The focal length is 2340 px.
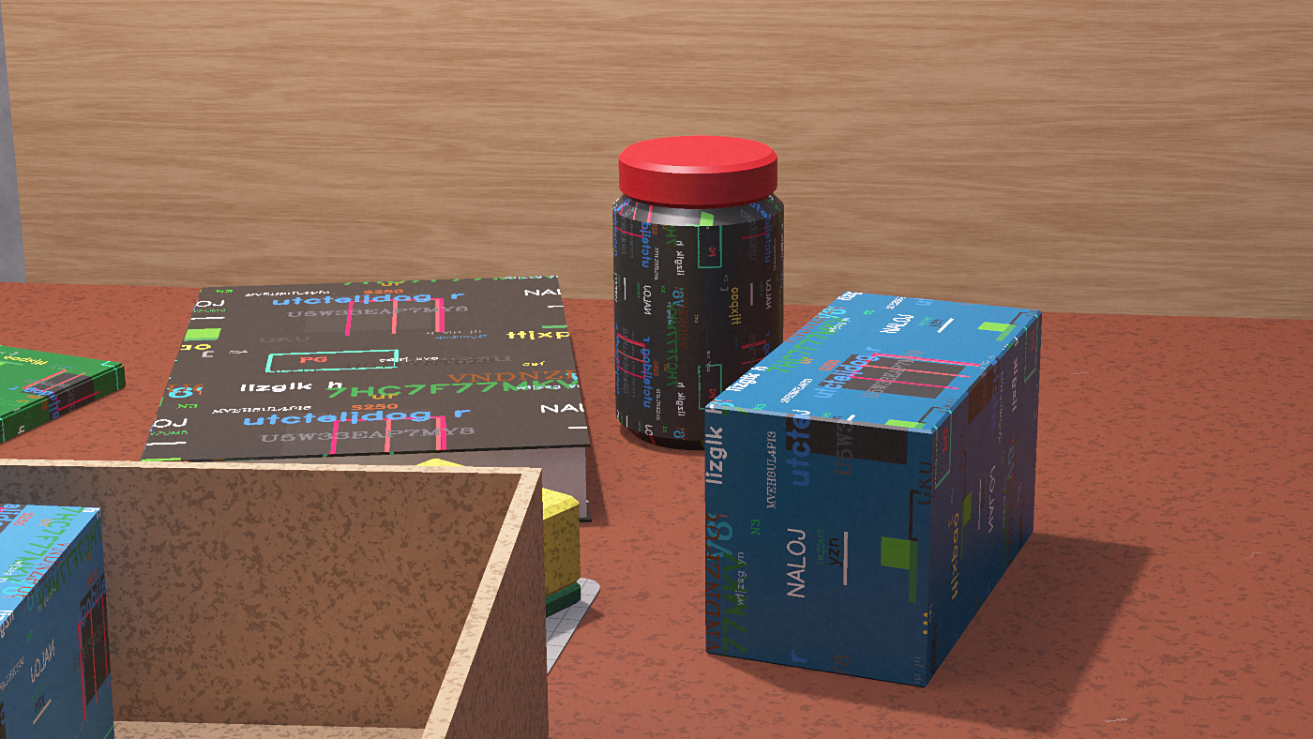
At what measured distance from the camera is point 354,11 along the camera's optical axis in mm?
1137

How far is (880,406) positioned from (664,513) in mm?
151

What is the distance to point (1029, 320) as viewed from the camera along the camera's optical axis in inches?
28.52

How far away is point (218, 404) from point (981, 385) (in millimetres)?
279

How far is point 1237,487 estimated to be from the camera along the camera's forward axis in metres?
0.797

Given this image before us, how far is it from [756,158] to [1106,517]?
0.173 metres

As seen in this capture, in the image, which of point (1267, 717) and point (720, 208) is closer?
point (1267, 717)

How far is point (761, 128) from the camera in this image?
1.126 metres

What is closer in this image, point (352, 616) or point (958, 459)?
point (352, 616)

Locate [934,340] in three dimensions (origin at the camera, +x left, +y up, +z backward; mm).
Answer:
(-84, 9, -704)

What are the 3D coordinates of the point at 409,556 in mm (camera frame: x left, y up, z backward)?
(64, -48, -604)

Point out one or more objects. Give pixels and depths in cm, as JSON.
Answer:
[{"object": "book", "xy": [379, 378], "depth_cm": 83.4}, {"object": "box", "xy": [870, 485], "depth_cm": 63.6}]

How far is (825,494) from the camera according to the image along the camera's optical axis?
25.27 inches

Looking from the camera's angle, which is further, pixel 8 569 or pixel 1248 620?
pixel 1248 620

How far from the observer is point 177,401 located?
81.0cm

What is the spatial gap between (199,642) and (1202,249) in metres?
0.639

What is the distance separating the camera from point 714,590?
664 millimetres

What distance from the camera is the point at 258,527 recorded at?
23.81 inches
